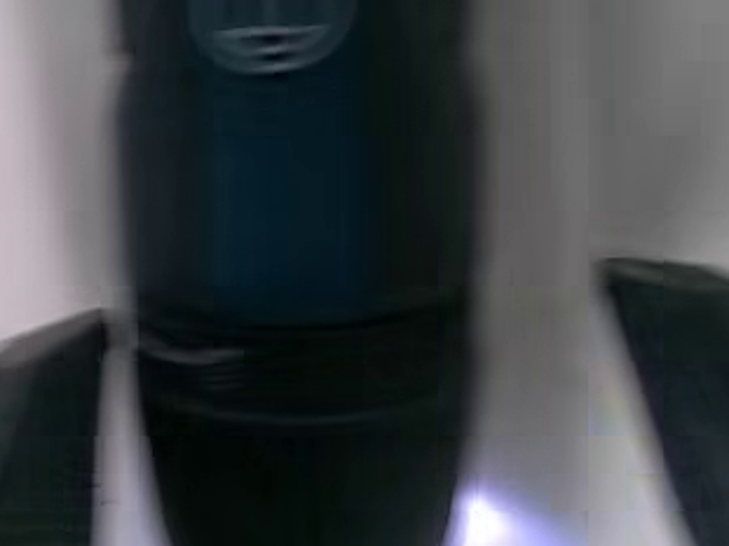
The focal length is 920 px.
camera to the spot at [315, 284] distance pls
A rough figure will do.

93 mm from the camera.

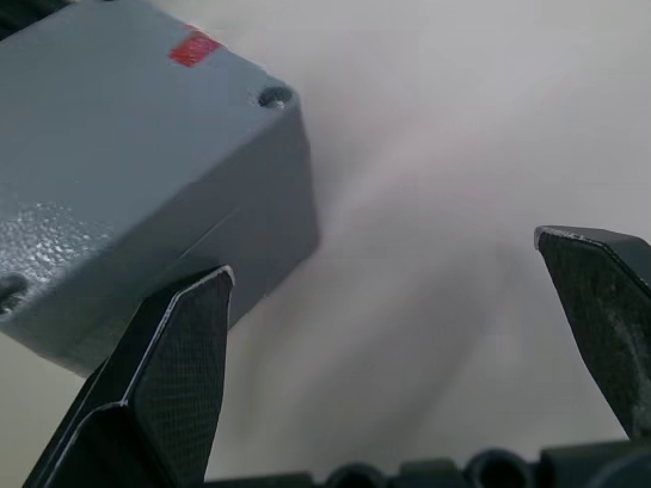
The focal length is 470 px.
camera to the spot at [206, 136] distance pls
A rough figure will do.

98 mm from the camera.

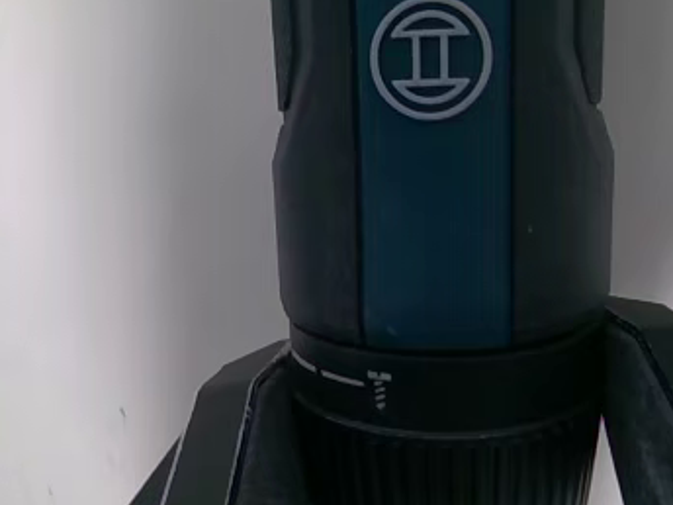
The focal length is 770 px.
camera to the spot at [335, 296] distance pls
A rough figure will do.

79 mm from the camera.

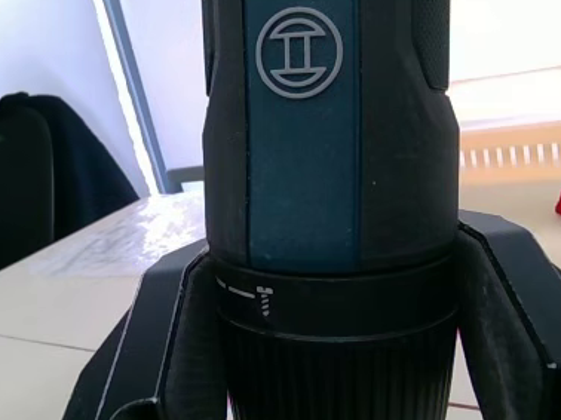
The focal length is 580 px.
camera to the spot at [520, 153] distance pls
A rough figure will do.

494 mm from the camera.

